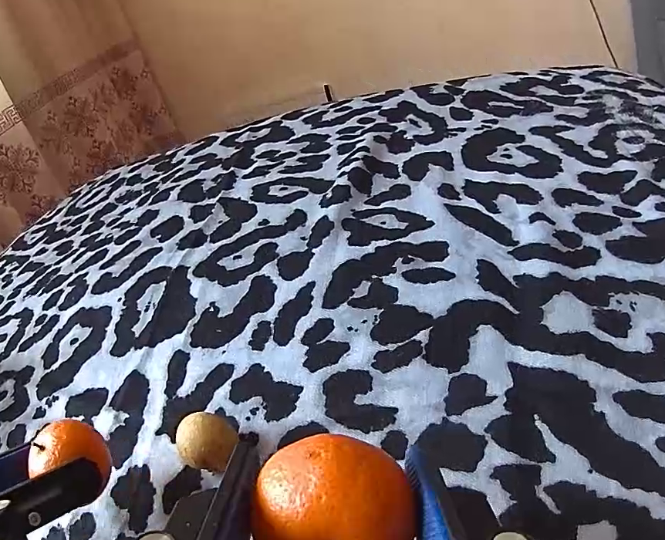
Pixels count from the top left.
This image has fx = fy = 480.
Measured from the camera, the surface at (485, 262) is 241 millimeters away.
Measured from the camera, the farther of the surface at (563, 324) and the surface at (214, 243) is the surface at (214, 243).
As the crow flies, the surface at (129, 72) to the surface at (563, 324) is 1710 millimeters.
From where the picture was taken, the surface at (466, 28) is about 1383 millimeters away.
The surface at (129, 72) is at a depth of 1495 millimeters.
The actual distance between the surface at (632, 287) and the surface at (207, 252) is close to 264 millimeters.
